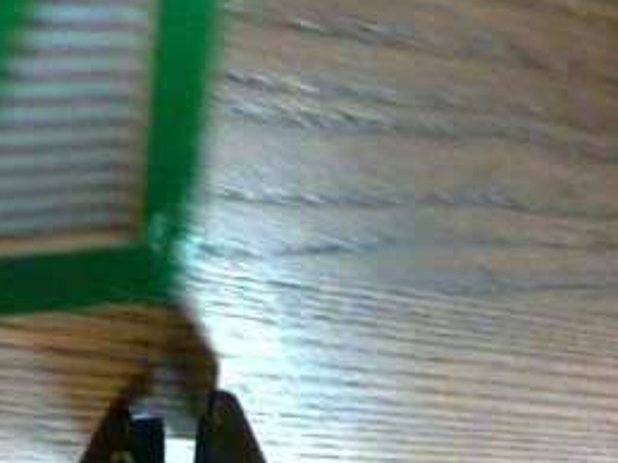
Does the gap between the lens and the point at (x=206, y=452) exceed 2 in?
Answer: Yep.
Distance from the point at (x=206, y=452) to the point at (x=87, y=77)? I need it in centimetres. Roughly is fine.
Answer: 4 cm.
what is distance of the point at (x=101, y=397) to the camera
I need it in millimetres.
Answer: 91 mm.
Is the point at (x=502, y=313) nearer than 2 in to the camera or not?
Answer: Nope.
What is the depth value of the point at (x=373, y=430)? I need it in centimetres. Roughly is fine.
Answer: 12 cm.
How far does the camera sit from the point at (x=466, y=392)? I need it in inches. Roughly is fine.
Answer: 5 in.
